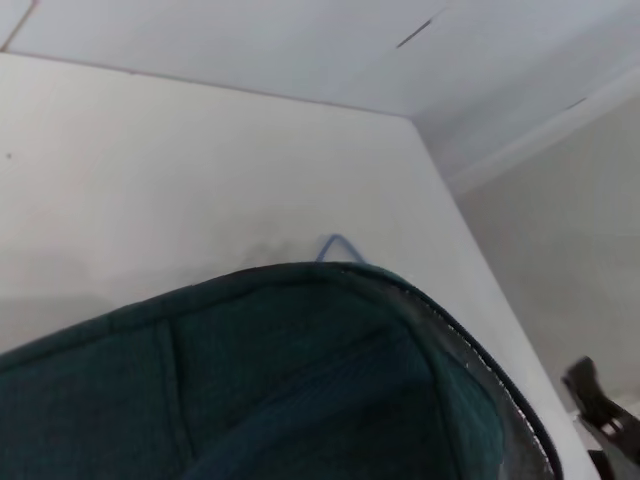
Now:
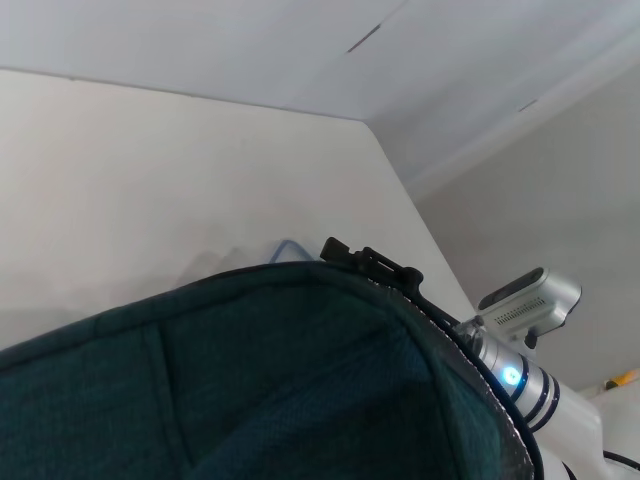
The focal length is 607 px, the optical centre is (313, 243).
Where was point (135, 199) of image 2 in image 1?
[187, 193]
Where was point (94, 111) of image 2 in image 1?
[150, 107]
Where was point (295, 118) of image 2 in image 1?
[341, 114]
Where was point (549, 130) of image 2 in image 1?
[598, 127]
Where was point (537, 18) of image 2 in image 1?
[589, 15]
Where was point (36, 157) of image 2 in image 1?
[97, 151]
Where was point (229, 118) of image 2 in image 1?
[277, 114]
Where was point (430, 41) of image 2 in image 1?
[478, 38]
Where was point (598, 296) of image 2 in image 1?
out of view
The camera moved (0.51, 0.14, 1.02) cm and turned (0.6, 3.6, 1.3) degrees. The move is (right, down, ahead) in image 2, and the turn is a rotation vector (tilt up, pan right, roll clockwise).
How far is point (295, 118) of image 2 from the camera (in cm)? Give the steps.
In image 1: (341, 114)
Lens distortion: small
With the camera's turn undone = (341, 114) rotated by (-0.6, -3.6, -1.3) degrees = (300, 121)
Parallax in x = 300 - 295 = 5 px, too small to triangulate
Estimated depth: about 70.8 cm
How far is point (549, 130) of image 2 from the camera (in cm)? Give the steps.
In image 1: (598, 127)
Lens distortion: small
With the camera's turn undone = (598, 127) rotated by (-0.6, -3.6, -1.3) degrees = (550, 131)
Parallax in x = 550 - 549 = 1 px, too small to triangulate
Estimated depth: about 143.5 cm
